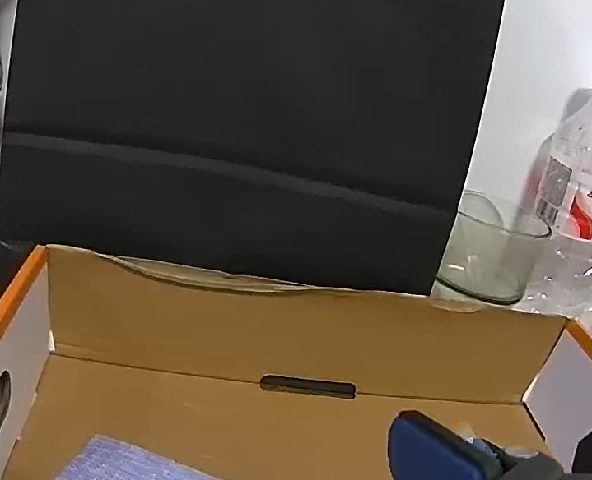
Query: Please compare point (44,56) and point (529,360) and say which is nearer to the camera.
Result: point (44,56)
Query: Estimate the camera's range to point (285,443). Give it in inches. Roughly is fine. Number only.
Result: 12
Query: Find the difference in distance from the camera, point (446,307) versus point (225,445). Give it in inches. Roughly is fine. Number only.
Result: 2
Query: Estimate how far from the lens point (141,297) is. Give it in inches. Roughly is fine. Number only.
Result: 13
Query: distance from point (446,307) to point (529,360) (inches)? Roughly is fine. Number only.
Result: 3
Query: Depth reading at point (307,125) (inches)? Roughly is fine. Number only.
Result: 13
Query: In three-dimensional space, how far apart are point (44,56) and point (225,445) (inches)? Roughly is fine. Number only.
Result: 9
